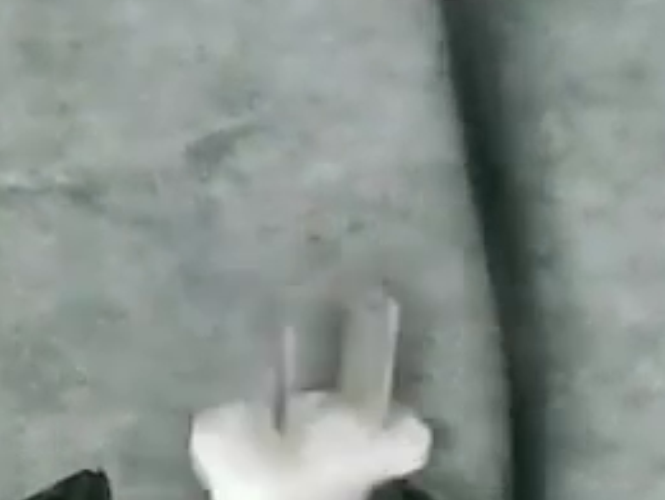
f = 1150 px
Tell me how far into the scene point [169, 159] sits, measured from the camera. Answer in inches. About 4.8 in
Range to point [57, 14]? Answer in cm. About 11.7 cm
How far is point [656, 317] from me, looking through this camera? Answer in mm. About 119 mm
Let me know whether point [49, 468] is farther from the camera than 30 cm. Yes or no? No
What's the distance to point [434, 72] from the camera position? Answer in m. About 0.114 m
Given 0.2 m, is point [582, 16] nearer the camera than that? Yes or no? Yes
